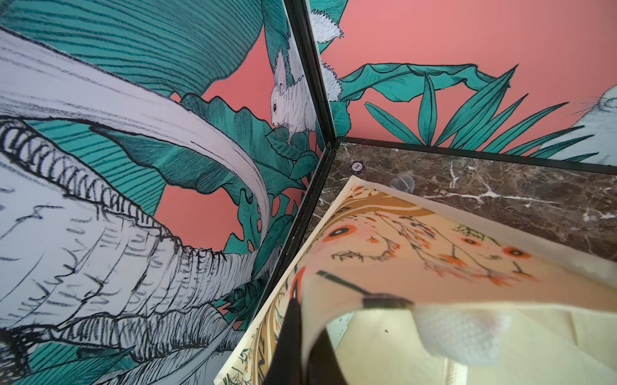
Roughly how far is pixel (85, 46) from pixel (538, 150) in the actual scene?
Roughly 755mm
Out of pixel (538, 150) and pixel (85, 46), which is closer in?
Pixel (85, 46)
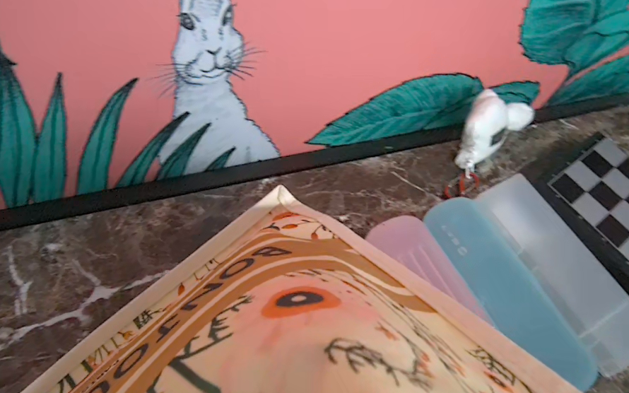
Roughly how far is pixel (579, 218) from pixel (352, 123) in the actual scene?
Roughly 275mm
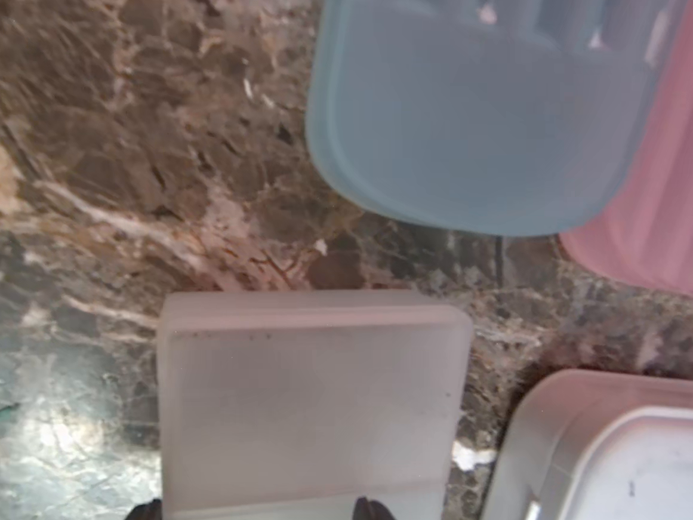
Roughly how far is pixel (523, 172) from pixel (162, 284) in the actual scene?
Roughly 90mm
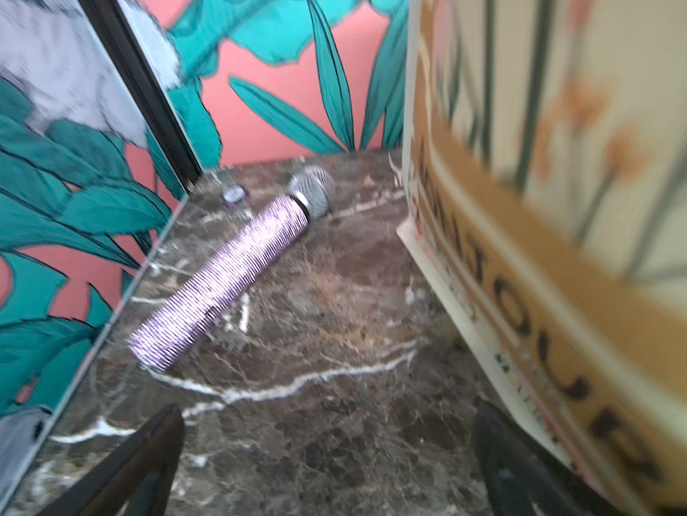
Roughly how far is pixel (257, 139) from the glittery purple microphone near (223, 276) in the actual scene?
Roughly 279mm
